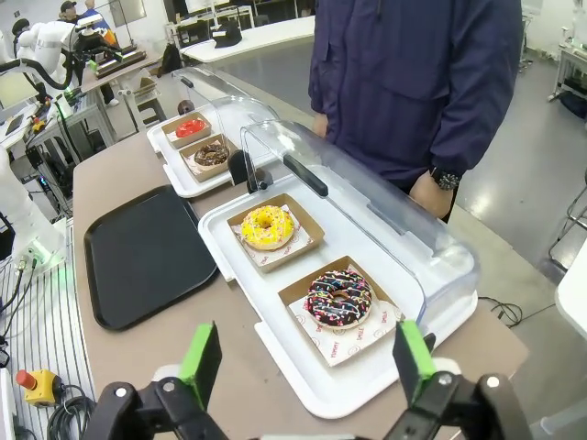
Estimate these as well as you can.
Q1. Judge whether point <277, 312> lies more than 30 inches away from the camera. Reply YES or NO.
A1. NO

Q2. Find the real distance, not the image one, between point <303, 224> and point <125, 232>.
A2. In the real scene, point <303, 224> and point <125, 232> are separated by 15.8 inches, point to point.

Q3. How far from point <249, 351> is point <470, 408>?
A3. The estimated distance from point <249, 351> to point <470, 408> is 16.2 inches.

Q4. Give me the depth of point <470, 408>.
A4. The camera is separated from point <470, 408> by 3.2 inches.

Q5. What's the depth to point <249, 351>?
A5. Point <249, 351> has a depth from the camera of 17.9 inches.

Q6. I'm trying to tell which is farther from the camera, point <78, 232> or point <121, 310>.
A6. Given point <78, 232> and point <121, 310>, the farther one from the lens is point <78, 232>.

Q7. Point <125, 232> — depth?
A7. The distance from the camera to point <125, 232> is 26.5 inches.

